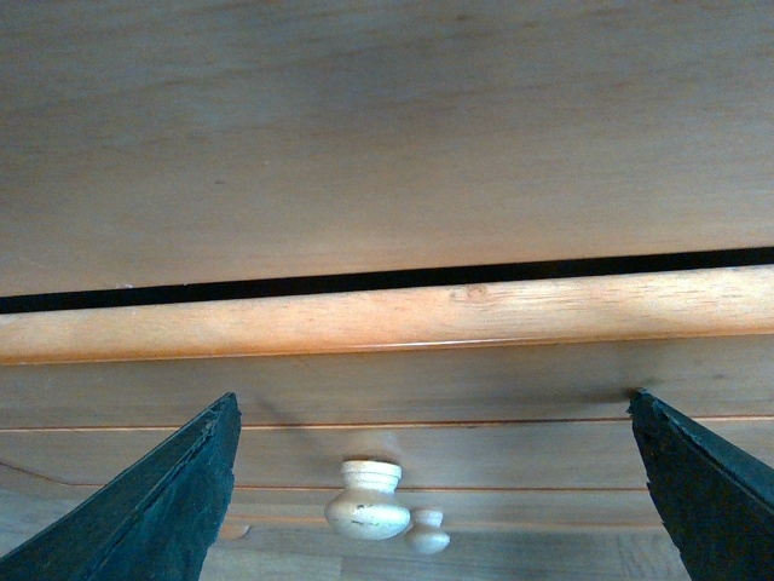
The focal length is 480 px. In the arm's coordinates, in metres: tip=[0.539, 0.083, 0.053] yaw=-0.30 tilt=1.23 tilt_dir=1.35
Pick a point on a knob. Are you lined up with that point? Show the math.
Knob: pixel (369, 499)
Where the gripper would land if it went straight down: (425, 404)
Error right in the picture ≈ -0.021 m
Error up in the picture ≈ -0.006 m
Picture right, in the arm's axes = (cos(yaw), sin(yaw)) = (cos(-0.30), sin(-0.30)) = (0.955, -0.296)
Picture up, in the arm's axes = (-sin(yaw), cos(yaw)) = (0.296, 0.955)
Move = error right × picture right + error up × picture up = -0.021 × (0.955, -0.296) + (-0.006) × (0.296, 0.955) = (-0.022, 0.000) m
New position = tip + move = (0.539, 0.083) + (-0.022, 0.000) = (0.517, 0.083) m
Distance to move = √((-0.022)² + 0.000²) = 0.022 m
Lined up (within 0.02 m)? 0.022 ≥ 0.02, so no
